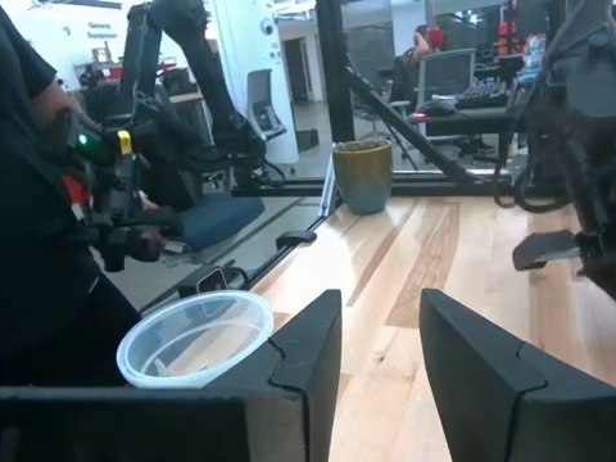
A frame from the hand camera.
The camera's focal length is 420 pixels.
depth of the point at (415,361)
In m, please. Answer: roughly 0.355 m
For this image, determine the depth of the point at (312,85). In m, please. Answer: roughly 4.690 m
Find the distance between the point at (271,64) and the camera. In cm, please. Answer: roughly 427.4 cm
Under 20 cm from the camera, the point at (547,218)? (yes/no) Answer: no
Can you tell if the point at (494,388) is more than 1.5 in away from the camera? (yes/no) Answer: yes
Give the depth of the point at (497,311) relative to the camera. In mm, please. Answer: roughly 400 mm
